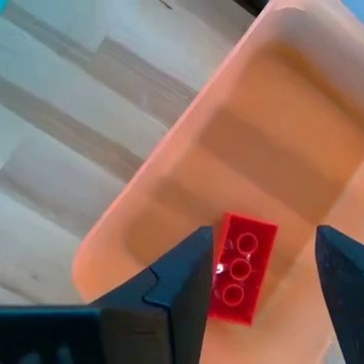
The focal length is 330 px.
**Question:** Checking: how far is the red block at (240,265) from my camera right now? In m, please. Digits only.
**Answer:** 0.198

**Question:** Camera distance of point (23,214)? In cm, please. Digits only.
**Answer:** 21.5

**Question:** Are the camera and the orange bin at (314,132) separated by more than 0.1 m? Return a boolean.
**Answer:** true

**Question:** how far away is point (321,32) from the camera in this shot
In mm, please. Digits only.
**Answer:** 177

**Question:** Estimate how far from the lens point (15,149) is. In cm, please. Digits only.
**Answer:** 21.5

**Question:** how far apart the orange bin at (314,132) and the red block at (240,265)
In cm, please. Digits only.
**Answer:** 10.7

